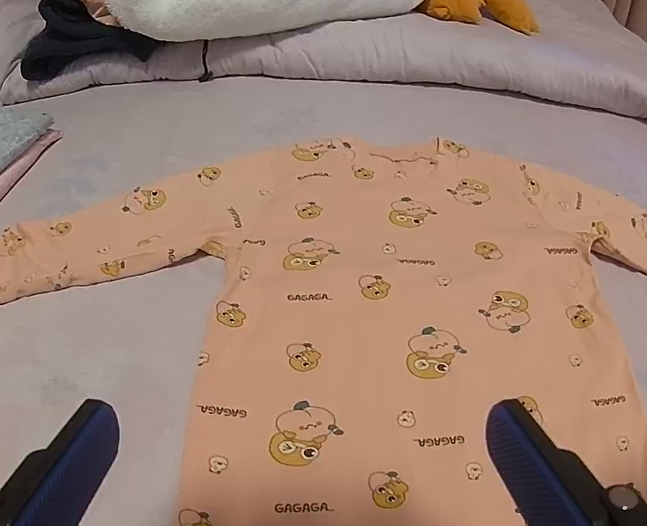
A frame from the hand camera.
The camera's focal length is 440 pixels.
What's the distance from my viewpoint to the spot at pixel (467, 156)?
Roughly 17.8 in.
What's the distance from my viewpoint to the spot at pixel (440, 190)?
Roughly 16.9 in.
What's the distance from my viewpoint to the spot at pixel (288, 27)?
Roughly 22.4 in.
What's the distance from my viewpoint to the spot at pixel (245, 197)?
Roughly 15.9 in.
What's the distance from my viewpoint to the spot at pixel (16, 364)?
Roughly 11.8 in.
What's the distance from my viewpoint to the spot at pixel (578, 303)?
Roughly 13.0 in.
